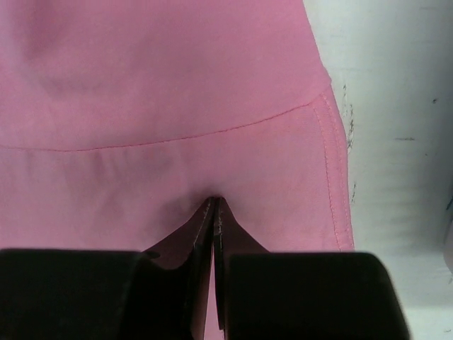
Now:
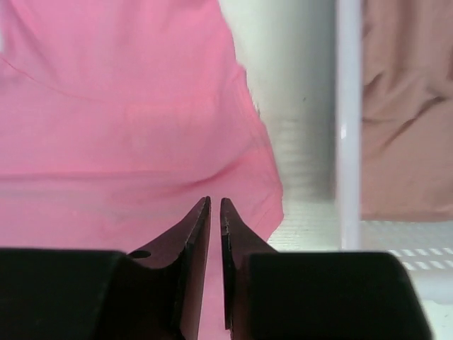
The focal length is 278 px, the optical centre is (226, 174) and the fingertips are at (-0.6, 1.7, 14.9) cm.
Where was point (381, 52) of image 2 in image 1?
out of view
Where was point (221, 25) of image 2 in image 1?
out of view
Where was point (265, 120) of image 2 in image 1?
[359, 141]
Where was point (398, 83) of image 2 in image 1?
out of view
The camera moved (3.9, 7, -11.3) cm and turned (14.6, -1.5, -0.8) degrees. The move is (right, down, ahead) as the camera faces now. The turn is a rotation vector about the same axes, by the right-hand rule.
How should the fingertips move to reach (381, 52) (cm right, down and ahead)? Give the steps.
Same point in image 1: out of view, so can't triangulate
Depth by eye ≈ 15.4 cm
Right of the camera ≈ 8.7 cm
Down from the camera ≈ -6.9 cm
From the fingertips = (right, down, depth) - fingertips = (8.7, -6.9, 15.4) - (-0.6, 1.7, 14.9) = (9.3, -8.6, 0.5) cm
Between the fingers? no
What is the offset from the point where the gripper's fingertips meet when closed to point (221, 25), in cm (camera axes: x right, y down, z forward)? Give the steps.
Same point in image 1: out of view, so can't triangulate
Depth by eye ≈ 24.4 cm
Right of the camera = (x - centre x) × depth / focal length = (221 - 226) × 24.4 / 278 = -0.4 cm
Down from the camera = (y - centre y) × depth / focal length = (25 - 174) × 24.4 / 278 = -13.1 cm
From the fingertips = (right, down, depth) - fingertips = (-0.4, -13.1, 24.4) - (-0.6, 1.7, 14.9) = (0.2, -14.8, 9.5) cm
Between the fingers? no
